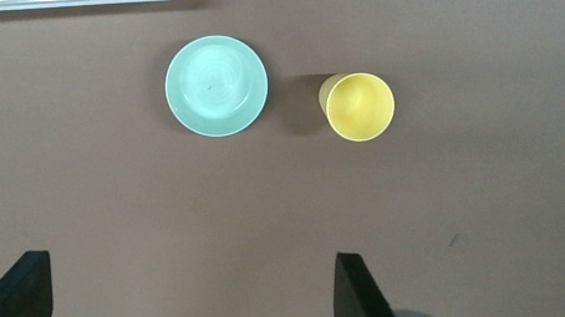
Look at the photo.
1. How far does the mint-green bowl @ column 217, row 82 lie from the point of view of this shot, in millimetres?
605 millimetres
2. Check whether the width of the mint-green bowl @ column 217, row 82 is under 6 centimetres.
No
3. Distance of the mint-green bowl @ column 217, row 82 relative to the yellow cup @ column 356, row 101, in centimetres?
17.0 centimetres
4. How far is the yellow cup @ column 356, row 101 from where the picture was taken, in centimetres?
57.0 centimetres
